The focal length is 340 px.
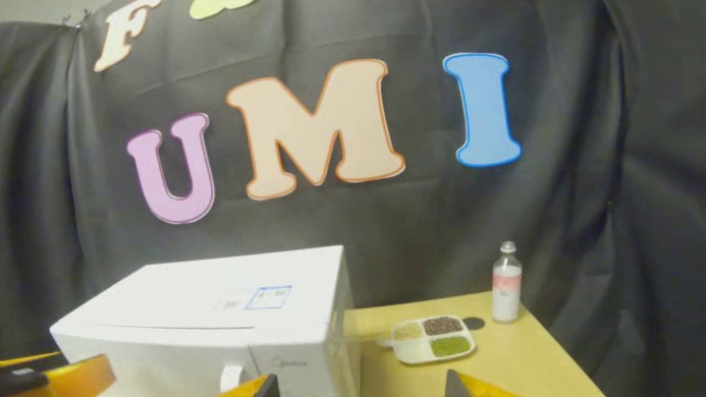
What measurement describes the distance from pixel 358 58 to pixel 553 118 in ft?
1.475

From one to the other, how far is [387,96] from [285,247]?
439 millimetres

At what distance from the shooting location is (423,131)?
25.76 inches

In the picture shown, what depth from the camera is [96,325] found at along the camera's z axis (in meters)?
0.305

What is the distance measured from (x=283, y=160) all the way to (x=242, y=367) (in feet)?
1.684

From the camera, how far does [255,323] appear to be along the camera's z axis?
29.3 centimetres

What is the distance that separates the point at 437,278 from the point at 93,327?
2.240ft

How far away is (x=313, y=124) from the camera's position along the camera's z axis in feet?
2.197

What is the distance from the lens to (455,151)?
65.5cm

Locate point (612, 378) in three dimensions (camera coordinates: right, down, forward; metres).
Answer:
(0.743, 0.534, 0.547)

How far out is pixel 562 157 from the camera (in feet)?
2.013

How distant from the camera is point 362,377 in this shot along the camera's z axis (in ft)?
1.557

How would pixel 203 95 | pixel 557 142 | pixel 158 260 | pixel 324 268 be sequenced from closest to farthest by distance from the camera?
pixel 324 268
pixel 557 142
pixel 203 95
pixel 158 260

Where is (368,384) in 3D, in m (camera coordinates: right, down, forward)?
(0.025, 0.345, 0.454)

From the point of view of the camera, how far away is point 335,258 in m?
0.461

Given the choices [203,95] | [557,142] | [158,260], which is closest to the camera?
[557,142]

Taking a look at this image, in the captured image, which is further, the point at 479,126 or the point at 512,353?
the point at 479,126

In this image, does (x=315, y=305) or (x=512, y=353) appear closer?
(x=315, y=305)

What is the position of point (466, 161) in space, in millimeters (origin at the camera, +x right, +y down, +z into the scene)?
(237, -94, 655)

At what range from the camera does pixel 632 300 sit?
0.544 meters

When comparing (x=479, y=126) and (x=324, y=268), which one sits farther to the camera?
(x=479, y=126)

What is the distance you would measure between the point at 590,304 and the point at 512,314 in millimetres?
324

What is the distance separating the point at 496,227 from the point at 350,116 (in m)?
0.414
